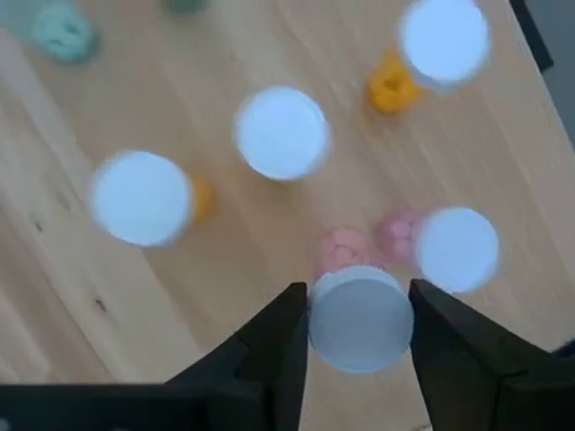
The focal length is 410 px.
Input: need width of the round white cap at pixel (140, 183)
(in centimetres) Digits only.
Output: 2.8
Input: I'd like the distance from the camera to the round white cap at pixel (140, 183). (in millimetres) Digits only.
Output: 114
